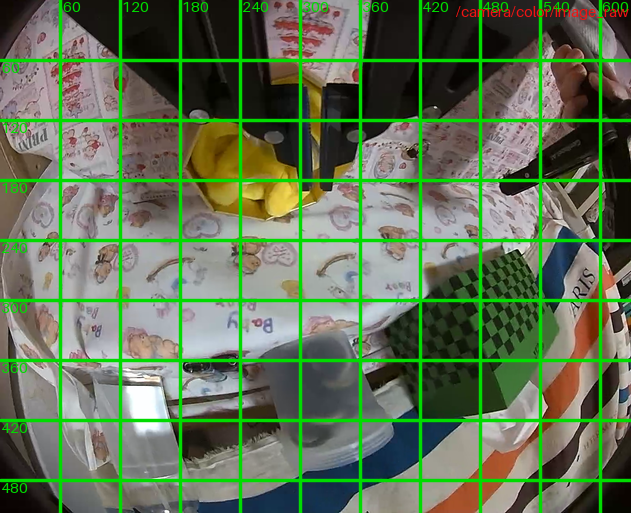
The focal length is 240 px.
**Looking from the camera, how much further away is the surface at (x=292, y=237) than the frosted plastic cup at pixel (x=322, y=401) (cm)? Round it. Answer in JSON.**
{"answer_cm": 5}

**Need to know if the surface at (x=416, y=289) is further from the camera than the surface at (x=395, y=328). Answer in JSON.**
{"answer": false}

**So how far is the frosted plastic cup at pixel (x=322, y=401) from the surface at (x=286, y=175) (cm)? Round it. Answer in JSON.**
{"answer_cm": 18}

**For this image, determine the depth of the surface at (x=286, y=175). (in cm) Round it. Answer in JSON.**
{"answer_cm": 19}

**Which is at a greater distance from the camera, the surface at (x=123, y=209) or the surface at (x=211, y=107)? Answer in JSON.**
{"answer": "surface at (x=123, y=209)"}

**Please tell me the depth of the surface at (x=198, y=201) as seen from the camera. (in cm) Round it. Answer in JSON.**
{"answer_cm": 20}

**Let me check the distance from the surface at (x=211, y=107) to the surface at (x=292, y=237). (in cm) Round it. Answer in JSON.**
{"answer_cm": 14}

